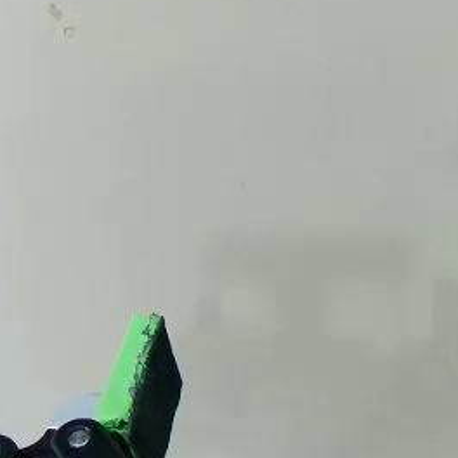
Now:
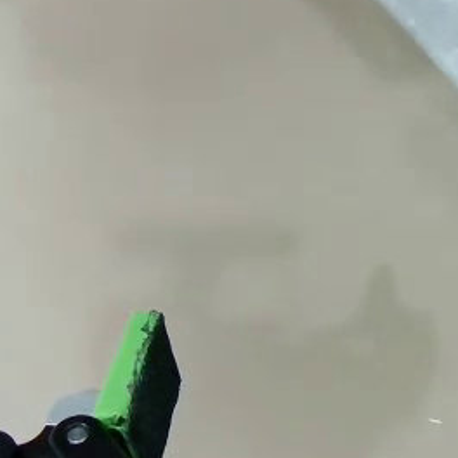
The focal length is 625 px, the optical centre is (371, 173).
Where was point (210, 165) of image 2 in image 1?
[383, 160]
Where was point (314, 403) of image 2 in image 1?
out of view
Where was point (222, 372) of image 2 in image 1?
[396, 396]
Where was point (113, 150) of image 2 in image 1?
[268, 144]
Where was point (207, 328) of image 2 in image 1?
[379, 347]
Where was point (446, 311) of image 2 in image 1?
out of view
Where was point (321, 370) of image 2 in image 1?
out of view
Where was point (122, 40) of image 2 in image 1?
[274, 21]
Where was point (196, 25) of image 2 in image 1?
[360, 2]
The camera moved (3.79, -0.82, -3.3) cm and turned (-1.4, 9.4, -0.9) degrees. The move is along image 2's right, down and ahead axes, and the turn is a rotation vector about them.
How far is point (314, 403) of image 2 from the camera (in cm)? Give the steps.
In image 1: out of view, so can't triangulate
Estimated depth ≈ 28.0 cm
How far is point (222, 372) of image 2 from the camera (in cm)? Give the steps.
In image 1: (396, 396)
Lens distortion: too large to triangulate
Estimated depth ≈ 27.6 cm
